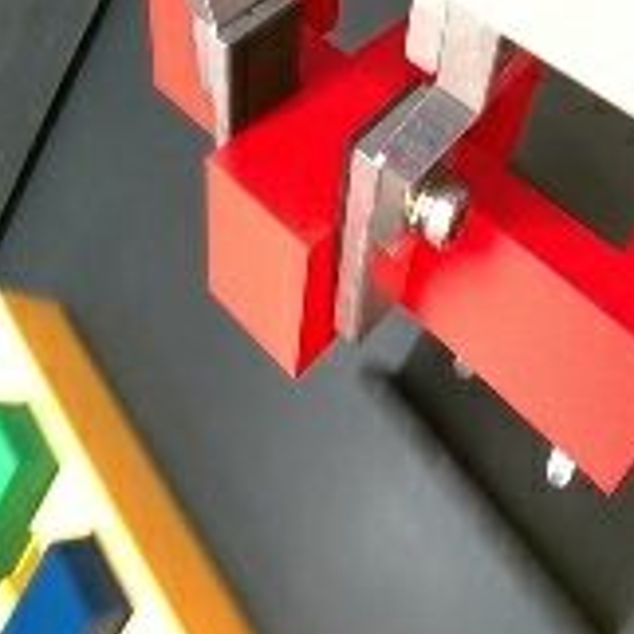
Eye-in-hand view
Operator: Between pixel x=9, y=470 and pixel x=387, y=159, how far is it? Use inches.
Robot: About 10 inches.
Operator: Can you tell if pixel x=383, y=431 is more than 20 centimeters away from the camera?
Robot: Yes.
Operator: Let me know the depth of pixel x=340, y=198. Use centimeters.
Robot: About 13 centimeters.
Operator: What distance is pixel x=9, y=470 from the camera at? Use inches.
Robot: About 12 inches.
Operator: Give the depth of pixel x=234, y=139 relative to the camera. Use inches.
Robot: About 6 inches.
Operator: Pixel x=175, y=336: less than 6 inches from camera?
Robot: No.
